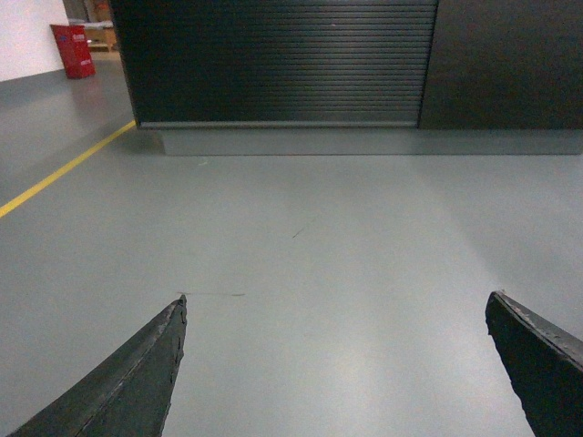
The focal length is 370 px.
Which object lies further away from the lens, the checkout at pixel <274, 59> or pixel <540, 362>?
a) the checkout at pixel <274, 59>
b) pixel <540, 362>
a)
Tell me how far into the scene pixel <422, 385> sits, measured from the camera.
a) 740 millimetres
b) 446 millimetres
a)
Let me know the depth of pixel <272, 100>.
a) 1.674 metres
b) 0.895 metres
a)
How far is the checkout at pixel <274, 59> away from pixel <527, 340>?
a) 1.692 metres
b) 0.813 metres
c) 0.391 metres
a)
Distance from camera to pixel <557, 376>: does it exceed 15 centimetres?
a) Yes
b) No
b)
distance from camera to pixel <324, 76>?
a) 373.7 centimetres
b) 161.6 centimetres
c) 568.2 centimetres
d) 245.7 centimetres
b)
